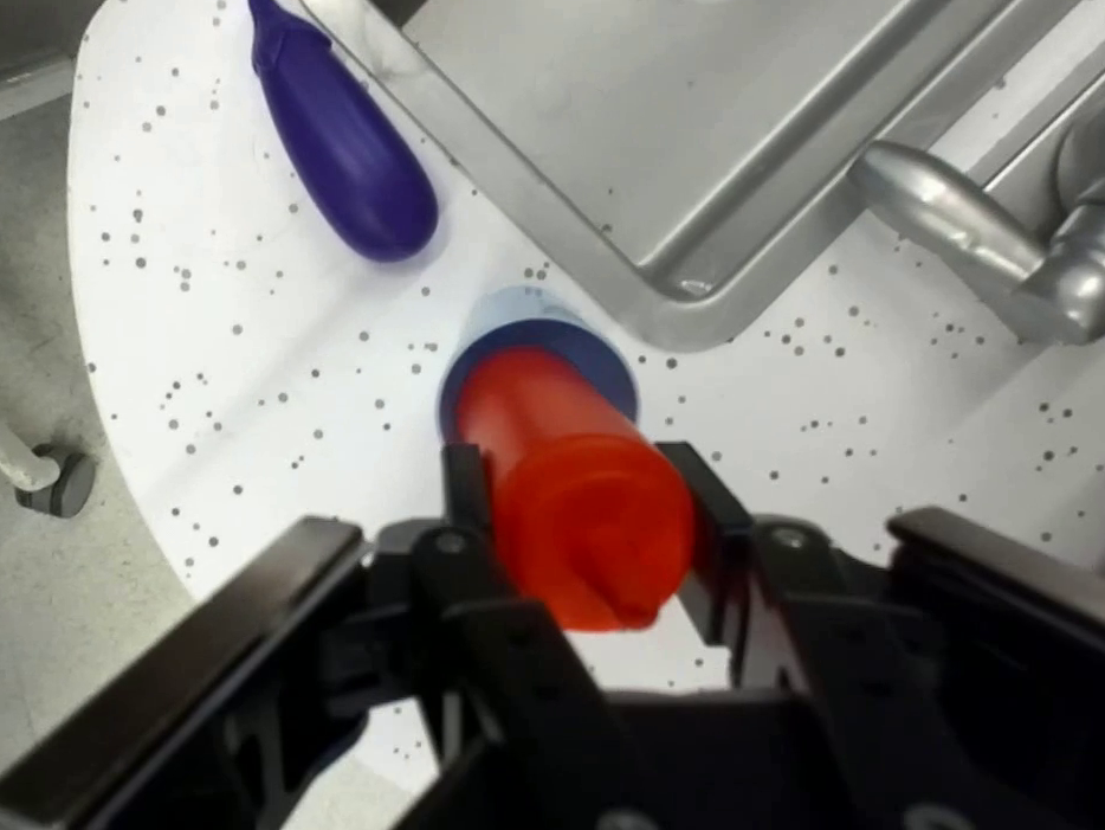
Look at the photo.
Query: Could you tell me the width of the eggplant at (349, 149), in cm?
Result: 2.8 centimeters
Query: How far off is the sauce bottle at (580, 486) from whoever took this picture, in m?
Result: 0.139 meters
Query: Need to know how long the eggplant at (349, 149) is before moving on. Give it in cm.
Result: 7.9 centimeters
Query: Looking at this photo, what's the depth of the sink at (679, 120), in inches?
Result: 12.4 inches
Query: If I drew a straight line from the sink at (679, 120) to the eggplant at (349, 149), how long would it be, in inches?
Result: 5.6 inches
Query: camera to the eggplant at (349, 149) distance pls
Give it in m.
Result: 0.238 meters
